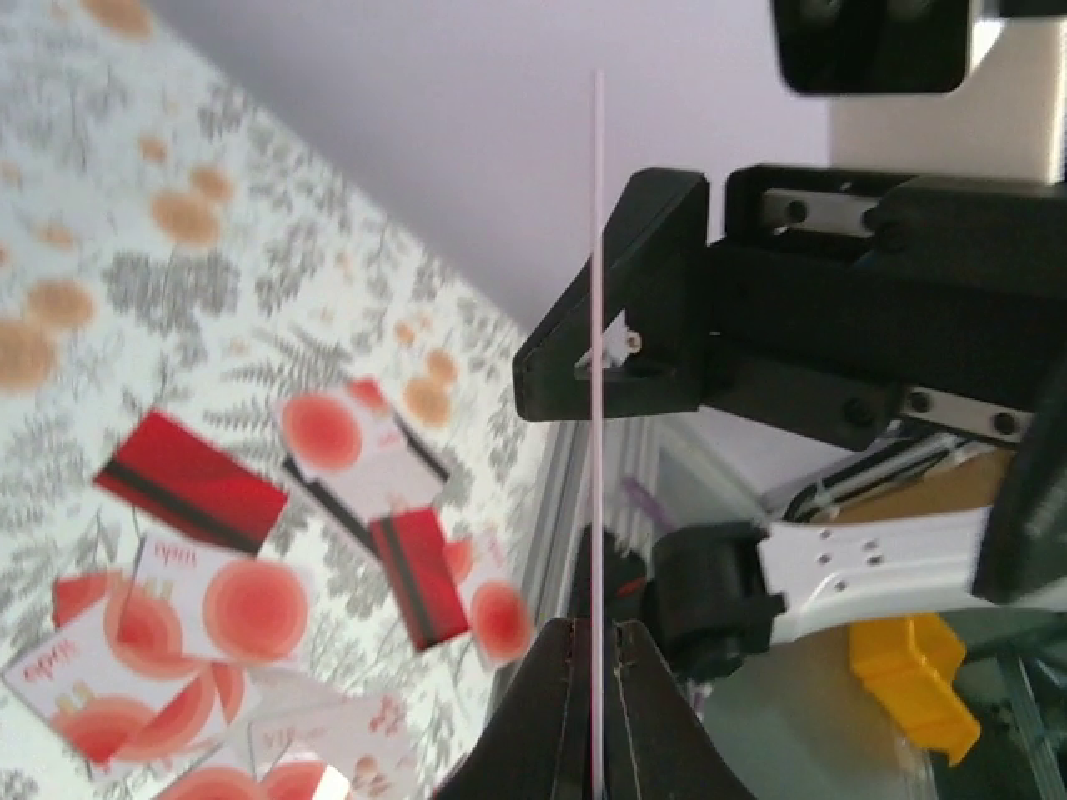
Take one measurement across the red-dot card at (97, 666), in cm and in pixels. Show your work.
Physical size ≈ 5.5 cm
Edge pixels: (61, 630), (153, 722)
Size in the image = √((153 - 61)² + (722 - 630)²) = 130 px
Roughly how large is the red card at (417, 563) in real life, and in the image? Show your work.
Physical size ≈ 8.2 cm
Edge pixels: (401, 515), (443, 640)
Size in the image = √((443 - 401)² + (640 - 515)²) = 132 px
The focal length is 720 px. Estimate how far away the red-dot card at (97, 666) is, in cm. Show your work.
Distance = focal length · physical size / size in the image = 720 · 5.5 / 130 = 30.5 cm
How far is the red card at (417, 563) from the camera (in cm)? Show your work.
Distance = focal length · physical size / size in the image = 720 · 8.2 / 132 = 44.7 cm
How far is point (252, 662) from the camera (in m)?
0.35
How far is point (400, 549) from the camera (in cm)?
44.9
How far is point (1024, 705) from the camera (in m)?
3.08
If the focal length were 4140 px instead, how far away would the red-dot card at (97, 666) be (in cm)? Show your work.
Distance = focal length · physical size / size in the image = 4140 · 5.5 / 130 = 175.2 cm
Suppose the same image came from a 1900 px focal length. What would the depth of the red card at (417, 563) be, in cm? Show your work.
Distance = focal length · physical size / size in the image = 1900 · 8.2 / 132 = 118.0 cm
